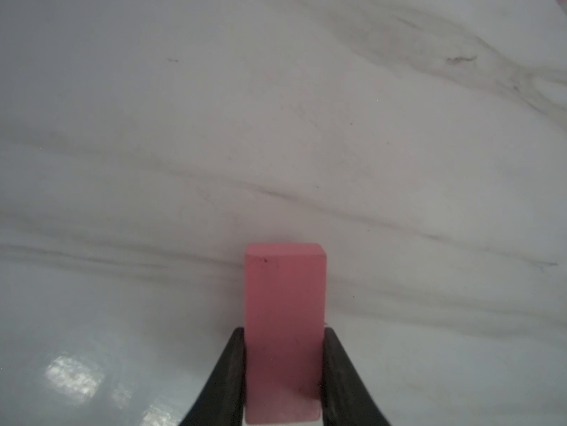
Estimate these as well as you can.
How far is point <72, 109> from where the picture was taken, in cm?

Roughly 8.6cm.

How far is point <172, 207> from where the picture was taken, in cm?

Roughly 9.5cm.

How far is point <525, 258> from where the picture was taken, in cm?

Roughly 14.3cm.

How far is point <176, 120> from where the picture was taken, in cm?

Roughly 9.4cm.

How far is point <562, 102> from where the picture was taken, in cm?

Roughly 14.9cm.

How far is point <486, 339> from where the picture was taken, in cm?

Roughly 13.7cm.

